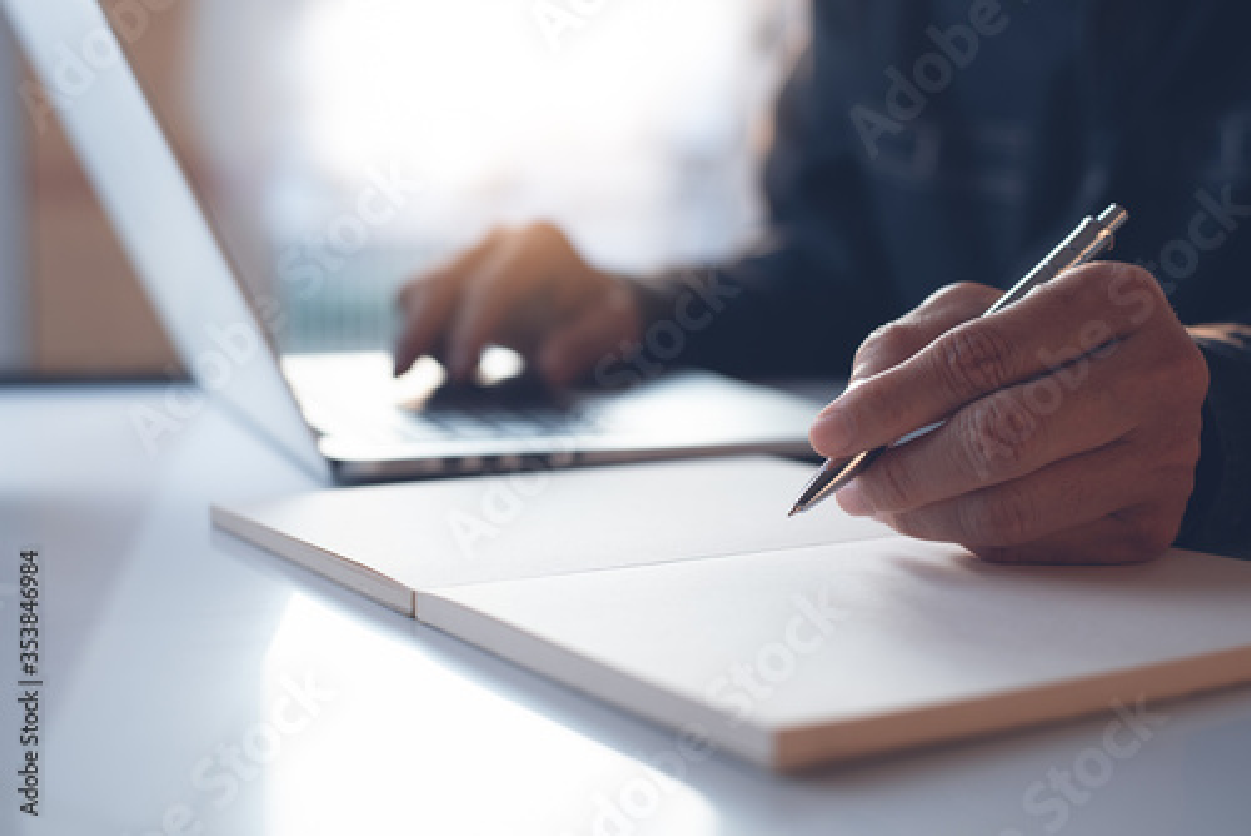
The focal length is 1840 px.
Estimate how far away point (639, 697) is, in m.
0.374
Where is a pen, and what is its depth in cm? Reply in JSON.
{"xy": [1034, 279], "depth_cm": 50.5}
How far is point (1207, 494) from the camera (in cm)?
51.6
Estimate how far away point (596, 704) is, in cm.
38.3
